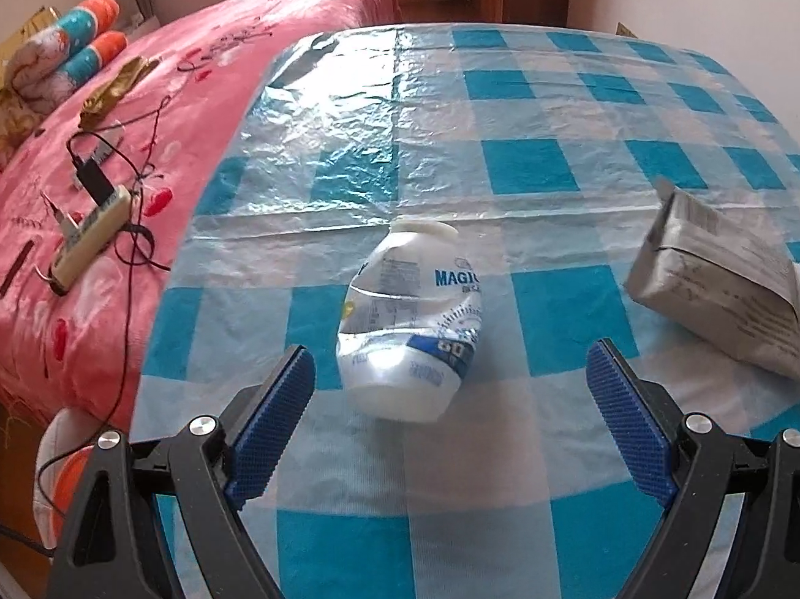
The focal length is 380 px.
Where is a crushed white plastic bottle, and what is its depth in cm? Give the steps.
Position in the image: (409, 325)
Edge pixels: (342, 306), (479, 334)
Size in the image = √((479 − 342)² + (334 − 306)²) = 140 px
True size ≈ 6.0 cm
Depth = focal length × true size / size in the image = 380 × 6.0 / 140 = 16.3 cm
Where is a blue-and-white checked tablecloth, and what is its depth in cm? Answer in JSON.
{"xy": [516, 122], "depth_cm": 27.0}
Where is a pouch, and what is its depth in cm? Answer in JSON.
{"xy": [723, 286], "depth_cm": 15.6}
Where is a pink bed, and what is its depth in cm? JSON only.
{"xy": [149, 91], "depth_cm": 64.2}
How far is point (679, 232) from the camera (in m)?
0.174
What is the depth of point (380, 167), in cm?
23.9
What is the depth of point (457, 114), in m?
0.276
